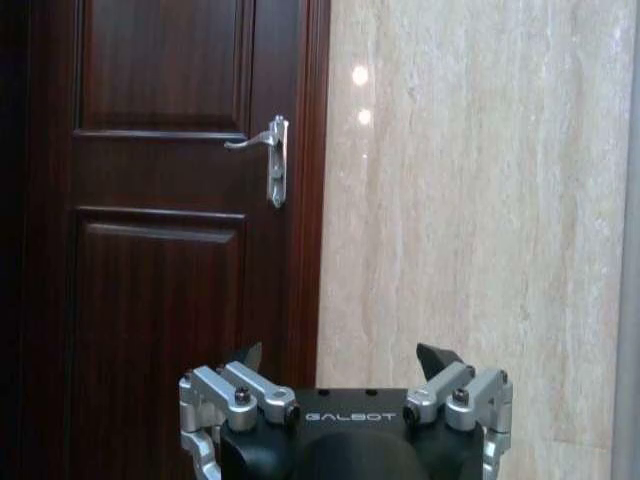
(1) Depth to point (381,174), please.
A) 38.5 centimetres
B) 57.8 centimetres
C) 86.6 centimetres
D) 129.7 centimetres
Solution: B
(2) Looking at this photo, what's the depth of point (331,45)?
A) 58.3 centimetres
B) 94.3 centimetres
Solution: A
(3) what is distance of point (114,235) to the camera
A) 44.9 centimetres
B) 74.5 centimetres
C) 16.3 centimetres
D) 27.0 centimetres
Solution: B
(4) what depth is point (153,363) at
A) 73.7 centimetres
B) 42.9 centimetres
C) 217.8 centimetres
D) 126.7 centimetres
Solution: A
